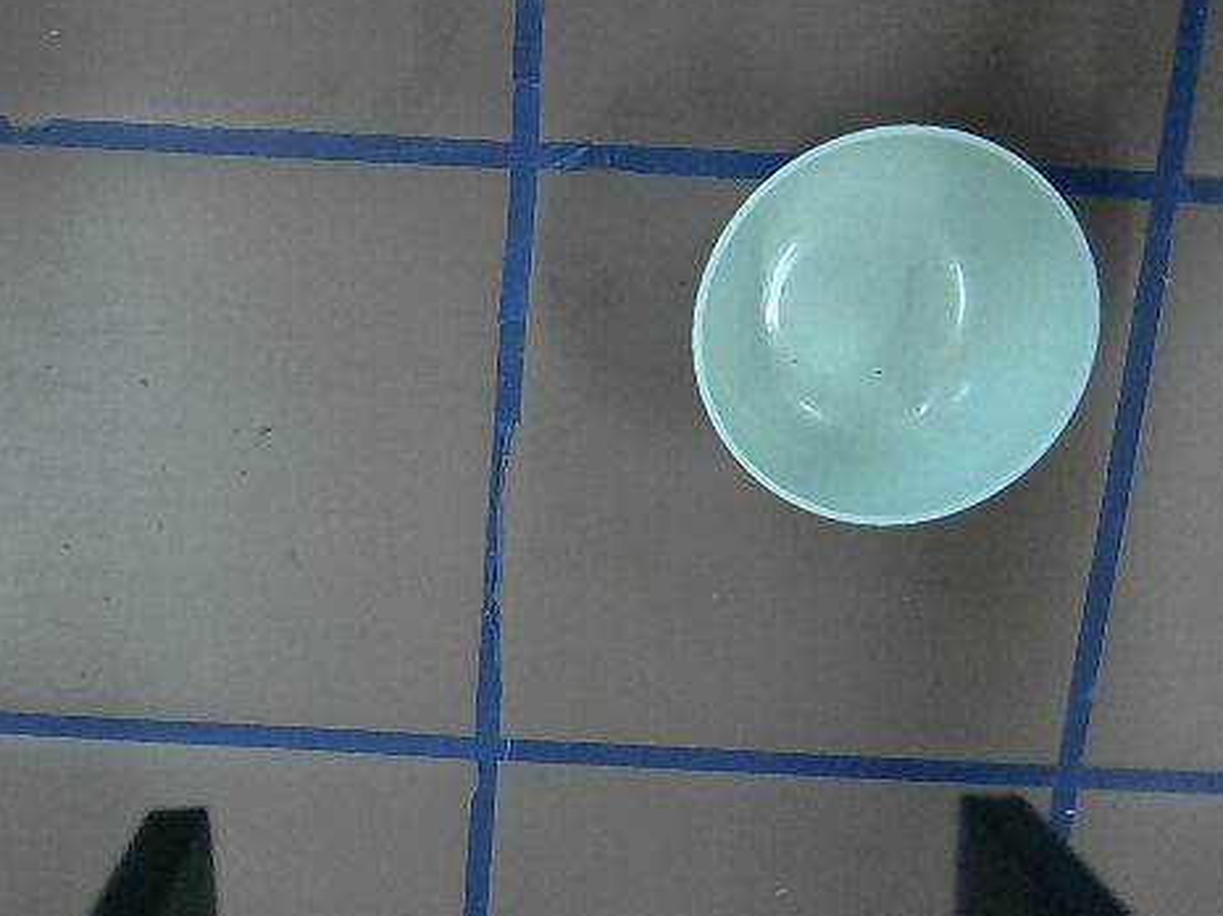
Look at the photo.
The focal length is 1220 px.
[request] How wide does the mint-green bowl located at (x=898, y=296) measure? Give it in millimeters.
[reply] around 133 millimeters
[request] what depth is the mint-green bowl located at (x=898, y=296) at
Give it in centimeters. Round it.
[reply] around 46 centimeters
